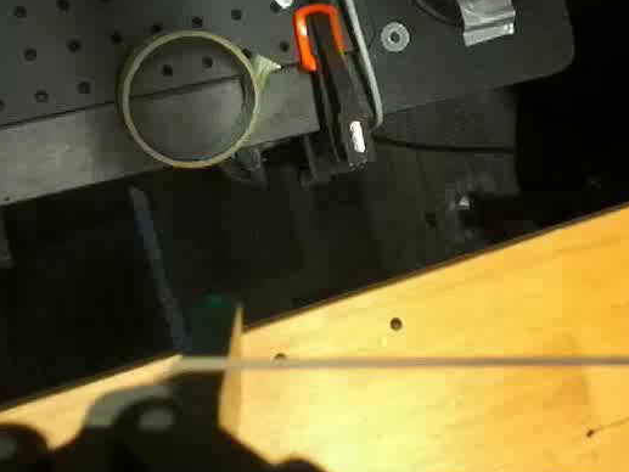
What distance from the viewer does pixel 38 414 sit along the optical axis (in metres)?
0.525

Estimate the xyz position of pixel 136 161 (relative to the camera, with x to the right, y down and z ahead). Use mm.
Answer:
(-106, -45, 532)

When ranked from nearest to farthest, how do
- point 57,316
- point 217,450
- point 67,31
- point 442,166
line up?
1. point 217,450
2. point 67,31
3. point 57,316
4. point 442,166

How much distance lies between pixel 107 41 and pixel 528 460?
387 millimetres

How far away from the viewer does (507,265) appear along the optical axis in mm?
597

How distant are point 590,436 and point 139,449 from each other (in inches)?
22.19

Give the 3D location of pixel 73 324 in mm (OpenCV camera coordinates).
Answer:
(-353, 129, 1313)

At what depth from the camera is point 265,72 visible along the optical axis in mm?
541

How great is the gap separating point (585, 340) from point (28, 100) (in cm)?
39.5

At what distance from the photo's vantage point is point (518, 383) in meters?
0.604

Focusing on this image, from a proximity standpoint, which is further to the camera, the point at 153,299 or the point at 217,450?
the point at 153,299

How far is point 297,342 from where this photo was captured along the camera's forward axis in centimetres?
56.4

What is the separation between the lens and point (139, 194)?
1.329 meters

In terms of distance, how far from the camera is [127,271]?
1328mm

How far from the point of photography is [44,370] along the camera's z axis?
1.307m

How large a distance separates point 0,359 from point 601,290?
0.948 metres

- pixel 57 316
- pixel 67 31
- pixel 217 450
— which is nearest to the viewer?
pixel 217 450

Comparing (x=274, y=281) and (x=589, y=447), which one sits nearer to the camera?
(x=589, y=447)

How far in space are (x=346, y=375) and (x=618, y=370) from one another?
0.197 m

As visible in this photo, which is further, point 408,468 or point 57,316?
point 57,316

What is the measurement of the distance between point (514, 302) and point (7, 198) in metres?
0.329

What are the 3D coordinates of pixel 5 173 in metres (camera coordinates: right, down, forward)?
(-0.178, -0.036, 0.512)

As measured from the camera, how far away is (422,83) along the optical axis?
1.883 ft
